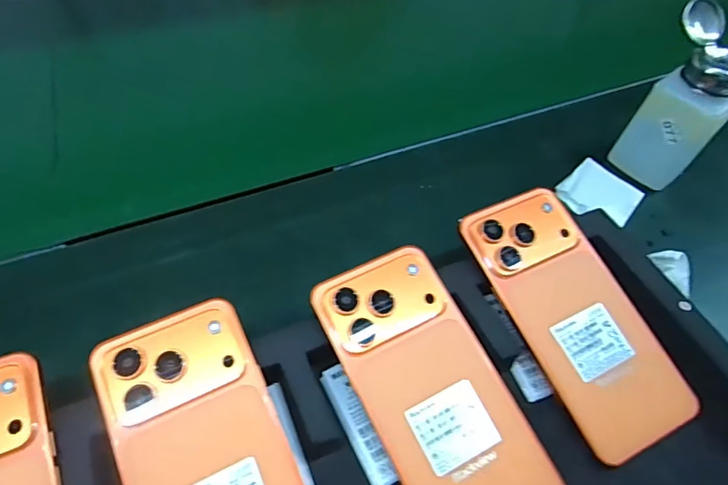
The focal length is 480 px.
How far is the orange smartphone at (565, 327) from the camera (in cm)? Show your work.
Opposite edges: (501, 202), (654, 444)
Physical span across the line of sight ≈ 17.5 cm
Span in the image = √((654 − 501)² + (444 − 202)²) = 286 px
Depth = focal length × physical span / span in the image = 480 × 17.5 / 286 = 29.4 cm
